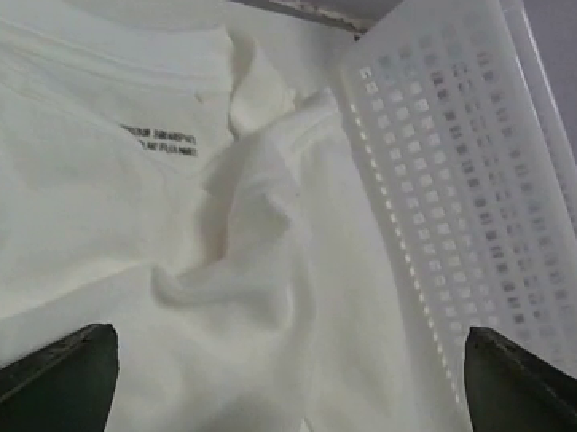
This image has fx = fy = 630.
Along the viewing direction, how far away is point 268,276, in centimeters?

23.3 centimeters.

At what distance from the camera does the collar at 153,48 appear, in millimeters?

230 millimeters.

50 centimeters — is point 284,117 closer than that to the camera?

Yes.

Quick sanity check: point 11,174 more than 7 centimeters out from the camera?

Yes.

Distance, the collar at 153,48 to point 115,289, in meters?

0.095 meters.

